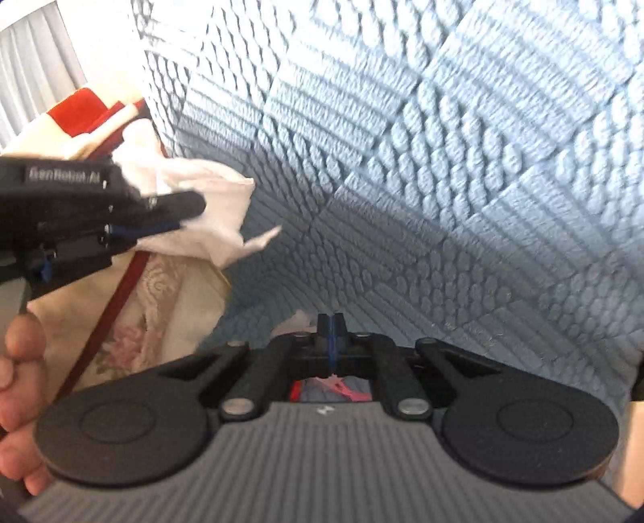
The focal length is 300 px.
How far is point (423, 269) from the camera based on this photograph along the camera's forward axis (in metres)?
0.155

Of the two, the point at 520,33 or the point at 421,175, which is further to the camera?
the point at 421,175

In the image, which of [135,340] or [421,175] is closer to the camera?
[421,175]

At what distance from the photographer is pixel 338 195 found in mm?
153

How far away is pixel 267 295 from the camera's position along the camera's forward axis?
9.42 inches

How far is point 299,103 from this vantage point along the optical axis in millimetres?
127

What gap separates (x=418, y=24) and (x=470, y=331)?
16.3cm

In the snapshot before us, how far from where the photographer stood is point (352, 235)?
0.548 ft

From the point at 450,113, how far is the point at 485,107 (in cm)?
1.4

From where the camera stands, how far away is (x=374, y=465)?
0.134ft

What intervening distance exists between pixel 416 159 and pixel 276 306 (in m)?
0.169

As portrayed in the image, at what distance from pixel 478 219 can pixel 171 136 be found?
0.195 m

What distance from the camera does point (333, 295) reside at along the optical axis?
0.206m

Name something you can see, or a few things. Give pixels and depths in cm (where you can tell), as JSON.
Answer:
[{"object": "small pale scrap", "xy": [298, 320], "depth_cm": 23.3}, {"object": "white cloth", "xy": [217, 209], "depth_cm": 17.5}, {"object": "floral lace fabric", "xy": [161, 290]}]

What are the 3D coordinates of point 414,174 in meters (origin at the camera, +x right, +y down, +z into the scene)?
(0.038, -0.033, 0.124)

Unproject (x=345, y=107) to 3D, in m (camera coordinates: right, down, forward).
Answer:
(0.008, -0.061, 0.118)

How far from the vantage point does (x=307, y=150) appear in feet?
0.470

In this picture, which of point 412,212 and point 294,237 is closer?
point 412,212
